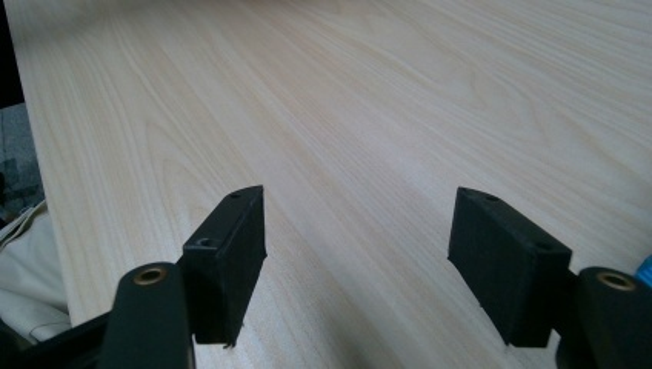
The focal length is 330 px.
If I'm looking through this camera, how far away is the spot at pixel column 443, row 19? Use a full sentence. Measured from the camera, the spot at pixel column 443, row 19 is 24.2 cm away.
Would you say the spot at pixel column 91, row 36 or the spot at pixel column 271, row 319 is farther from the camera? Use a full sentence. In terms of distance to the camera, between the spot at pixel column 91, row 36 and the spot at pixel column 271, row 319 the larger belongs to the spot at pixel column 91, row 36.
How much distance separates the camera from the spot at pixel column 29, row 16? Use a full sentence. The camera sees the spot at pixel column 29, row 16 at a depth of 33.0 cm.
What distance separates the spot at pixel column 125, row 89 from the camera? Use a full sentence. The spot at pixel column 125, row 89 is at a depth of 24.2 cm.
